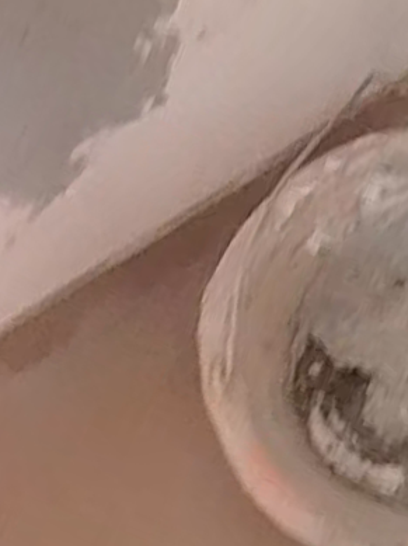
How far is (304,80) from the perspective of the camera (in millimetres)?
545

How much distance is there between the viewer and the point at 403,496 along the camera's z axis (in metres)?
0.622

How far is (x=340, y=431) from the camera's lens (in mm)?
648

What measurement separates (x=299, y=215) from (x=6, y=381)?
263mm

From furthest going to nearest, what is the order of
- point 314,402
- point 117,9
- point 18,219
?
point 314,402 → point 18,219 → point 117,9

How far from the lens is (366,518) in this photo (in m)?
0.484

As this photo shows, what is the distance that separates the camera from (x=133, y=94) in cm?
48.1

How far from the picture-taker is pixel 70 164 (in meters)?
0.497

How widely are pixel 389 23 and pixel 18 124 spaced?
23.4 cm

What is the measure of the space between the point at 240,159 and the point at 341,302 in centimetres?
12.6

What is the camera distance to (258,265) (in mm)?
535

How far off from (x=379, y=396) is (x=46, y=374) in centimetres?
23.9

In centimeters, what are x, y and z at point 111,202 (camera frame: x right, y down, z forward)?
(-5.3, -3.9, 54.6)

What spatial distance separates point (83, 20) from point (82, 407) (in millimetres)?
326

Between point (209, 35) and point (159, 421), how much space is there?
293 mm

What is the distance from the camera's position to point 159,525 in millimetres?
645

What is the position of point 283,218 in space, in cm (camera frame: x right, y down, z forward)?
(4.6, -3.1, 53.8)

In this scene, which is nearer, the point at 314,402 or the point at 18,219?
the point at 18,219

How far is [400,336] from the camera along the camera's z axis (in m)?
0.632

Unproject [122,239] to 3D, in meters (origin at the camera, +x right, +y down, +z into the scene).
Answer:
(-0.051, -0.020, 0.595)

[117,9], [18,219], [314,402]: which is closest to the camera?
[117,9]

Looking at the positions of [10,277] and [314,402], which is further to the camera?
[314,402]
